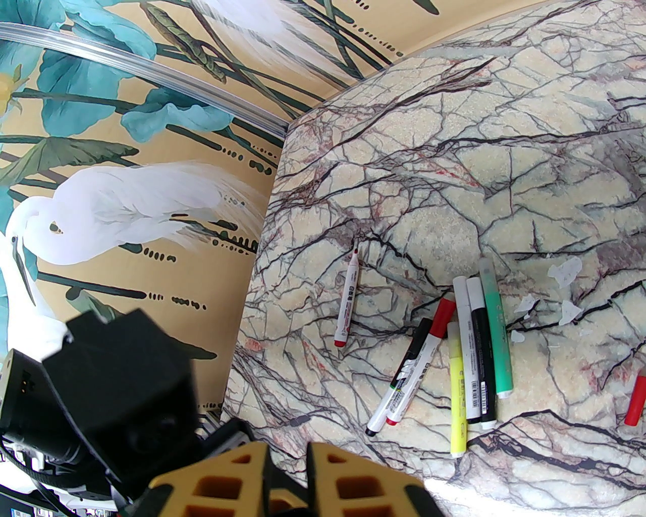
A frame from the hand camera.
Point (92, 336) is 304mm above the table.
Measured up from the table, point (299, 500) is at 219mm.
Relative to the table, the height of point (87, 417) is 303mm.
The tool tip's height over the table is 244mm.
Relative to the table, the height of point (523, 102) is 0mm.
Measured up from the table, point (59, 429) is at 316mm.
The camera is 306mm above the table.
